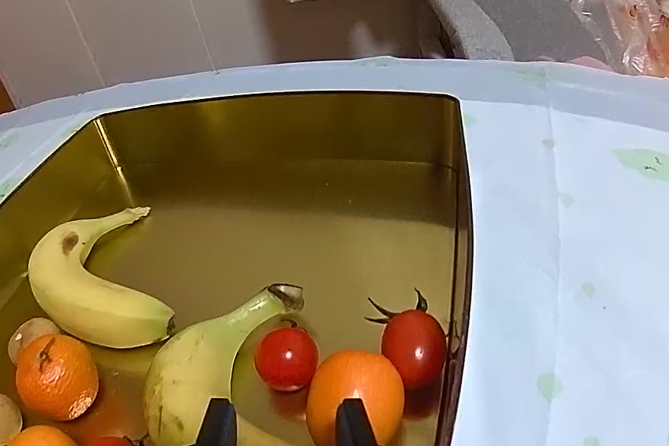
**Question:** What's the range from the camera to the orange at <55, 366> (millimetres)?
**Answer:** The orange at <55, 366> sits about 180 mm away.

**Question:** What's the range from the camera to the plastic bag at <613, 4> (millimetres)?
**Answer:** The plastic bag at <613, 4> sits about 458 mm away.

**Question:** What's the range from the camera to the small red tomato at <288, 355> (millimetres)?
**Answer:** The small red tomato at <288, 355> sits about 181 mm away.

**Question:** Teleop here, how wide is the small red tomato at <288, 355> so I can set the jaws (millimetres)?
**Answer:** About 26 mm across.

